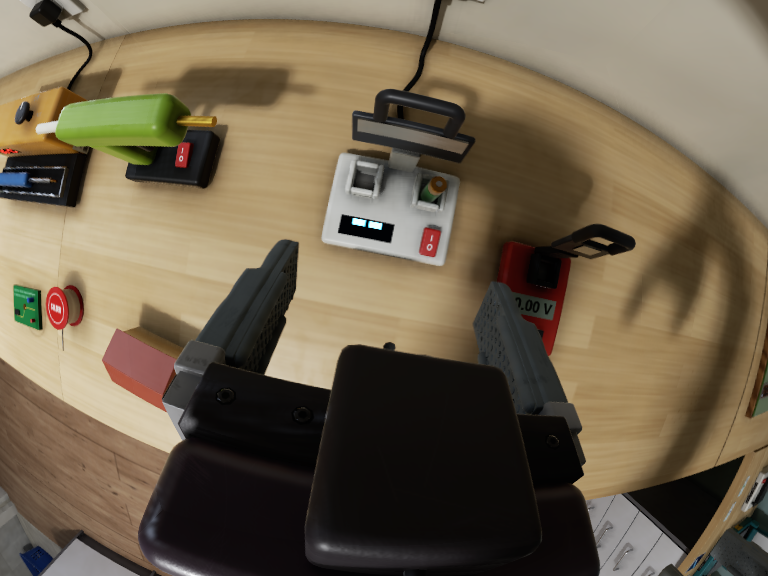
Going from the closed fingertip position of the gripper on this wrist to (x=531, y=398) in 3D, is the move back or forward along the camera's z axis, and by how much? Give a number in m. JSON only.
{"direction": "back", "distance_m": 0.064}

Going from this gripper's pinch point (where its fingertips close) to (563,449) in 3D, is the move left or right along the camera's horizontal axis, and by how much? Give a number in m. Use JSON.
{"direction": "right", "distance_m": 0.041}

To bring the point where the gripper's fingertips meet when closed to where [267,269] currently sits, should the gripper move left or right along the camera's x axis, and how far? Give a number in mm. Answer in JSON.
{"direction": "left", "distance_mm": 49}

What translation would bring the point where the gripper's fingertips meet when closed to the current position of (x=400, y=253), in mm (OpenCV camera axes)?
(11, -31, 144)

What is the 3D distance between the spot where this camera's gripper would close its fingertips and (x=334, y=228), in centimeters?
15.7

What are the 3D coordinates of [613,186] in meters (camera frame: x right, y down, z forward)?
(0.287, -0.127, 0.328)

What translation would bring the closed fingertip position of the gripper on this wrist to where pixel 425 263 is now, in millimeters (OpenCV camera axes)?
(37, -23, 164)

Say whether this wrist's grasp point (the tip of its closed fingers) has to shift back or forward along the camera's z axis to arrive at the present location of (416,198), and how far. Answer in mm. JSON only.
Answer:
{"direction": "forward", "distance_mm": 123}

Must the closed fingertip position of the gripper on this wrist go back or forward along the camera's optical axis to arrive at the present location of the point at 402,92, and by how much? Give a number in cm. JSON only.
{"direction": "forward", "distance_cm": 2.0}

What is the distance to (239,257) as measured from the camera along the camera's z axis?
0.311 m

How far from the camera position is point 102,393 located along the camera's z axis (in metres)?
0.312

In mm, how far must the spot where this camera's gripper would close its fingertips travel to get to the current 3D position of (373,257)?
164

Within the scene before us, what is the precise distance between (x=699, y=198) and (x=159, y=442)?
86.6 centimetres

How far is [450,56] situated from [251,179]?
261 millimetres

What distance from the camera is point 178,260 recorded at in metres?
0.307

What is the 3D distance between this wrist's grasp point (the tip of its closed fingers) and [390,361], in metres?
0.105

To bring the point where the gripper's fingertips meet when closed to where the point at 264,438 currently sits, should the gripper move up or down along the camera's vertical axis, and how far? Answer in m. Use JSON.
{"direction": "down", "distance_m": 0.032}

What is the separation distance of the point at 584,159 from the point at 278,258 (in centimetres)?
37.2

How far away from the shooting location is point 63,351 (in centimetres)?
30.4

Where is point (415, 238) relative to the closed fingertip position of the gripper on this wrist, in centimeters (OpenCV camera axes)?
(2.5, -4.5, 14.4)
